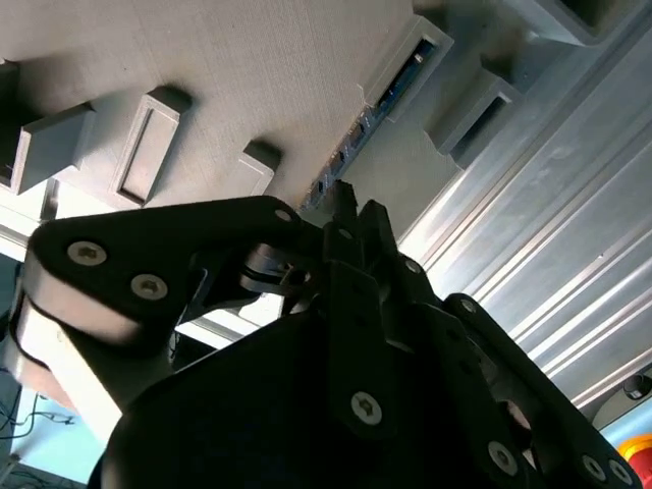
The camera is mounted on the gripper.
whats closer to the camera the spot at column 507, row 181 or the spot at column 214, row 234
Reply in plain English.
Between the spot at column 214, row 234 and the spot at column 507, row 181, the nearer to the camera turns out to be the spot at column 214, row 234.
Is the spot at column 391, row 168 more remote from the camera than the spot at column 245, row 287?
Yes.
I'd like the distance from the camera to the spot at column 394, row 180. Reply in plain English.
The spot at column 394, row 180 lies at roughly 197 mm from the camera.
From where this photo was taken, how far away is the spot at column 403, row 243? Reply in plain English.
In this image, the depth of the spot at column 403, row 243 is roughly 221 mm.
What is the depth value of the spot at column 157, row 119? Reply in plain English.
The depth of the spot at column 157, row 119 is 177 mm.
Estimate the real-world distance between the spot at column 391, row 168 and the spot at column 403, row 243. Reply in plain English.
As the crow flies, the spot at column 391, row 168 to the spot at column 403, row 243 is 47 mm.
Taking depth into account, what's the distance between the spot at column 394, row 180 and the spot at column 245, row 287? Reply in plain English.
Going straight from the spot at column 394, row 180 to the spot at column 245, row 287 covers 110 mm.
